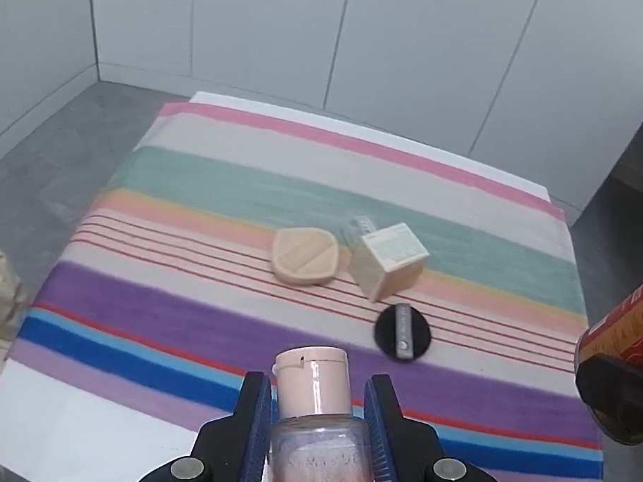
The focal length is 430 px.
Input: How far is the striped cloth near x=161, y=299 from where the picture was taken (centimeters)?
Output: 37.1 centimeters from the camera.
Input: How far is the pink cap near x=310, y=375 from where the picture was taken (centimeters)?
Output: 11.4 centimeters from the camera.
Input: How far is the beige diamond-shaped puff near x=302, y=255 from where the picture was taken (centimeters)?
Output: 40.5 centimeters from the camera.
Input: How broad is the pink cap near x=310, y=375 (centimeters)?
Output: About 1.9 centimeters.
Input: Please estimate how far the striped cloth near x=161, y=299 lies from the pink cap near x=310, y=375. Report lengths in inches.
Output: Straight line: 11.4 inches.
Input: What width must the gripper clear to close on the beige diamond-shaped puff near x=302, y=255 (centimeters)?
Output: 6.5 centimeters, roughly.
